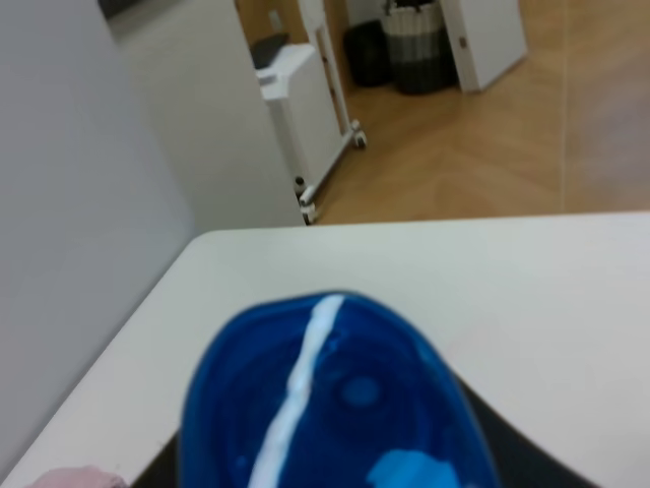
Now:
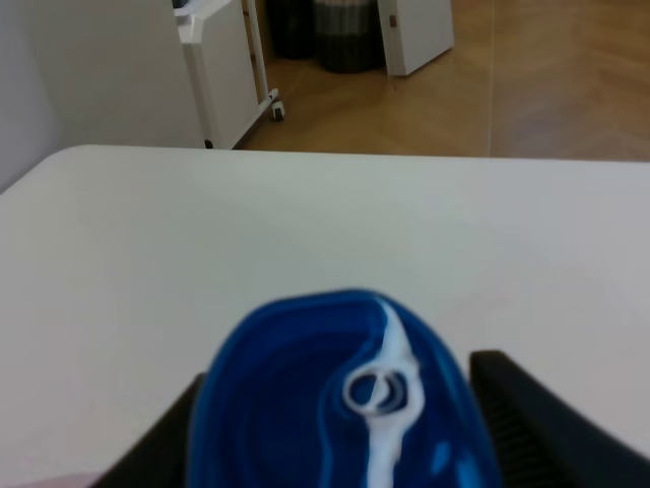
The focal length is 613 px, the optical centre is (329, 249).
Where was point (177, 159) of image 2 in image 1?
[270, 234]
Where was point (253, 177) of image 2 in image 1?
[324, 245]
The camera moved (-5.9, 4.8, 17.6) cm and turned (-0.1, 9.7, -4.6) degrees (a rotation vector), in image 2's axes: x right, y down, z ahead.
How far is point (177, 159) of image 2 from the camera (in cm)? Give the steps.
Match in image 1: (270, 234)
Lens distortion: small
With the camera's turn undone = (270, 234) rotated by (0.1, -9.7, 4.6) degrees = (164, 223)
Disparity in y = 223 − 159 = 64 px
Pixels from centre = 223 − 249 = -26 px
Depth = (focal length × move down − pixels from centre × move ahead) ÷ disparity = (613 × 4.8 − (-26) × 17.6) ÷ 64 = (2942.4 − (-457.6)) ÷ 64 = 3400 ÷ 64 = 53.1 cm
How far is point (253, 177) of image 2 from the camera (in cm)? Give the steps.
Match in image 1: (324, 245)
Lens distortion: small
With the camera's turn undone = (324, 245) rotated by (0.1, -9.7, 4.6) degrees = (220, 239)
Disparity in y = 239 − 177 = 62 px
Pixels from centre = 239 − 249 = -10 px
Depth = (focal length × move down − pixels from centre × move ahead) ÷ disparity = (613 × 4.8 − (-10) × 17.6) ÷ 62 = (2942.4 − (-176)) ÷ 62 = 3118.4 ÷ 62 = 50.3 cm
